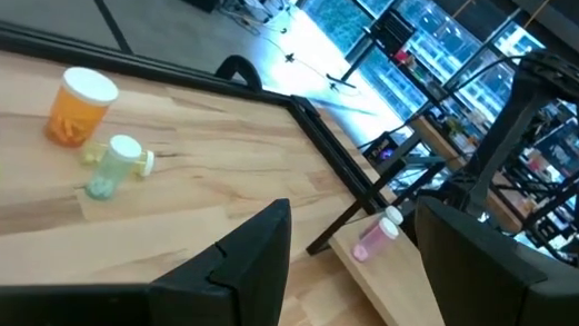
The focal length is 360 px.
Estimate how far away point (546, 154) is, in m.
2.798
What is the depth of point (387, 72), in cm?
436.0
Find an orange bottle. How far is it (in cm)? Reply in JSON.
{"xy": [88, 92], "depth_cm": 31.7}
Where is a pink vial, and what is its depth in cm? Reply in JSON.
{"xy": [372, 243], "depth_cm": 45.0}
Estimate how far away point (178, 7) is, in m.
3.058
